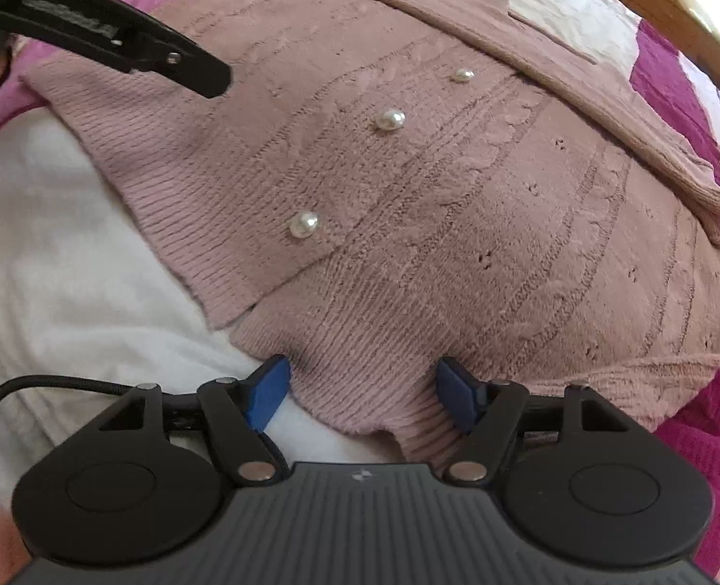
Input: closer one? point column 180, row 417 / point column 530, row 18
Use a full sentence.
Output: Of the two, point column 180, row 417 and point column 530, row 18, the one nearest the camera is point column 180, row 417.
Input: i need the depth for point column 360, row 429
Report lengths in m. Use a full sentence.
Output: Point column 360, row 429 sits 0.132 m from the camera.
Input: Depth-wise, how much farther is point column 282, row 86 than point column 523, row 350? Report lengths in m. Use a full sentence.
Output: The range offset of point column 282, row 86 beyond point column 523, row 350 is 0.035 m.
